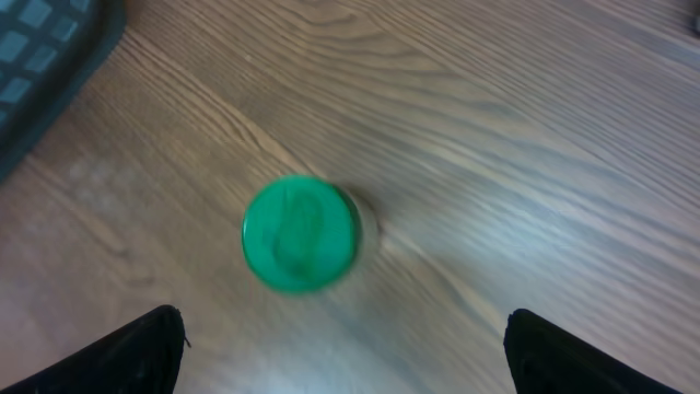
Query: If you measured from the camera, would the spot at (348, 306) or the spot at (72, 109) be closer?
[1] the spot at (72, 109) [2] the spot at (348, 306)
Result: 2
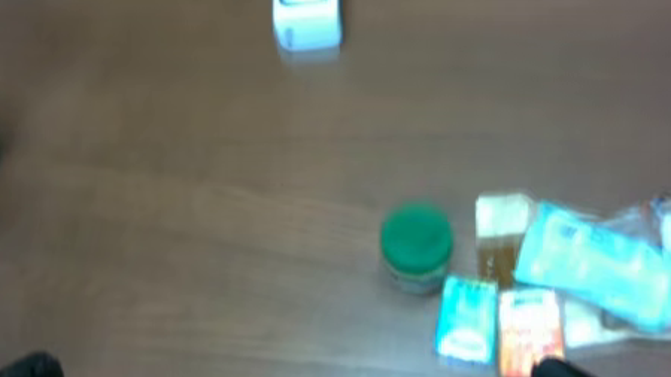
Query: If you measured from the camera, would the spot at (571, 271) or the spot at (30, 76) be closer?
[1] the spot at (571, 271) [2] the spot at (30, 76)
Result: 1
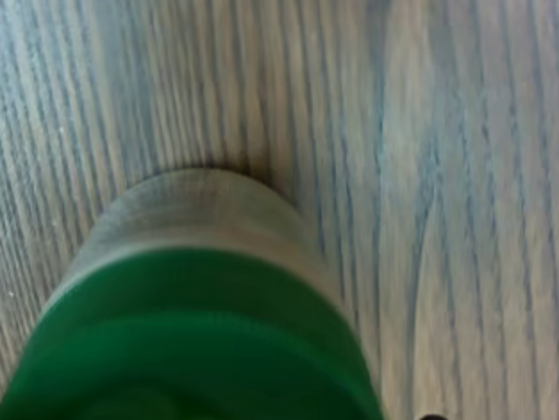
Query: If you measured from the camera, would the spot at (509, 354) or the spot at (349, 92) be closer?
[1] the spot at (509, 354) [2] the spot at (349, 92)
Result: 2
